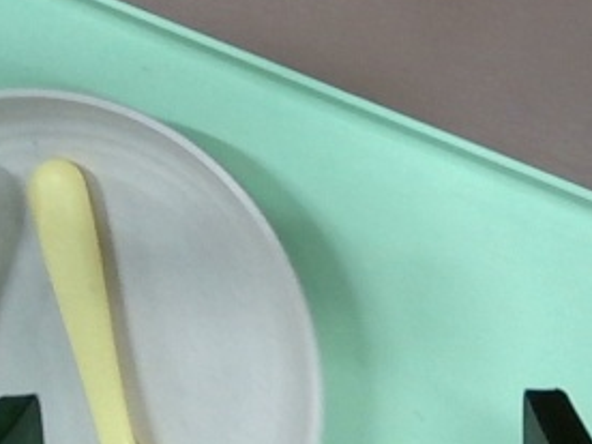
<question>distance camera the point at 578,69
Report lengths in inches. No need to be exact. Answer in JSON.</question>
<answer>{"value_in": 11}</answer>
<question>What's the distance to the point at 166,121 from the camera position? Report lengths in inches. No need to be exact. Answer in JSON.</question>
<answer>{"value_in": 12}</answer>
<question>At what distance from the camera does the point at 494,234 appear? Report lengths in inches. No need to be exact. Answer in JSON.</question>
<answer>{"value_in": 11}</answer>
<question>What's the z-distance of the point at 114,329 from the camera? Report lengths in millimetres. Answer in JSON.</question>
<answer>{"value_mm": 299}</answer>
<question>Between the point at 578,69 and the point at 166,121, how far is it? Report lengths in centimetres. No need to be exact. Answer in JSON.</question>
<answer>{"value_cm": 14}</answer>
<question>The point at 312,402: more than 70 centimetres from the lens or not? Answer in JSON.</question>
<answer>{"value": false}</answer>
